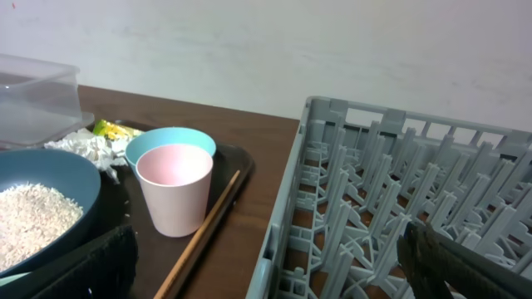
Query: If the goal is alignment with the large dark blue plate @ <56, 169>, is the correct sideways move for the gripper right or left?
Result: left
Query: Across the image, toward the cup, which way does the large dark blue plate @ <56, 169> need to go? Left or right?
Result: right
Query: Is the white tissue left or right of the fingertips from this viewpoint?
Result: left
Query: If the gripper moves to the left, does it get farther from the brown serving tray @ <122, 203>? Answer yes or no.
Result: no
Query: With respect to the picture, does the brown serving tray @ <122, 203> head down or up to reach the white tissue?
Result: up
